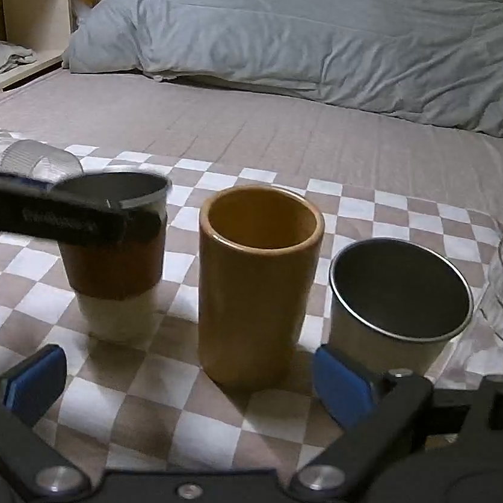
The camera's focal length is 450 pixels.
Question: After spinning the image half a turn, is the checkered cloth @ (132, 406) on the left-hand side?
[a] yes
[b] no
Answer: [b]

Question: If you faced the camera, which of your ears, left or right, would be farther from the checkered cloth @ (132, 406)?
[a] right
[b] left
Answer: [b]

